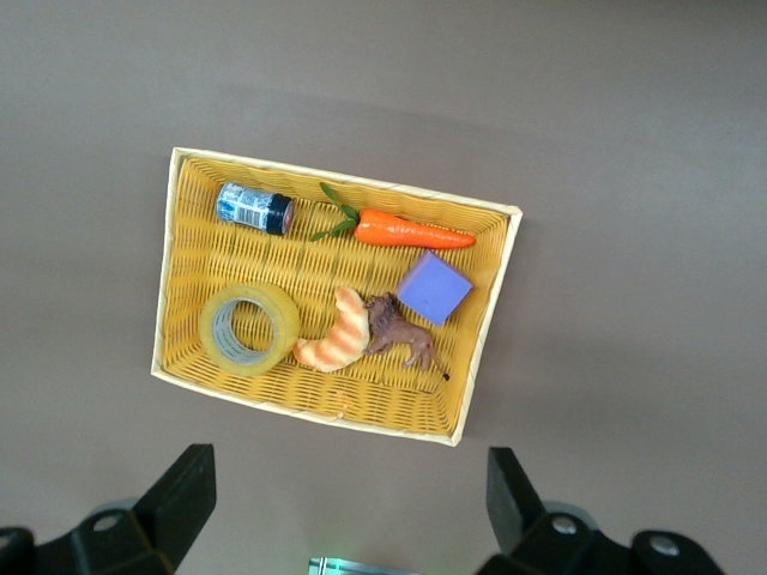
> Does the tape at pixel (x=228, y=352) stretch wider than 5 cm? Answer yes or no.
Yes.
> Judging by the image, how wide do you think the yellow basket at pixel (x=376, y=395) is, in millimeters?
About 387 mm.
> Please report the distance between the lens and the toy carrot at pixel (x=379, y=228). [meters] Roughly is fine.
It's roughly 0.54 m from the lens.
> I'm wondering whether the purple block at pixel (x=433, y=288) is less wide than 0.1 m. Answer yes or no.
Yes.
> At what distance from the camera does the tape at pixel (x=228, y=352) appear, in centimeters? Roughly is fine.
Depth: 58 cm.
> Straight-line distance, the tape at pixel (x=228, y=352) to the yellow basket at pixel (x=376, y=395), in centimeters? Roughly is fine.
19 cm or so.
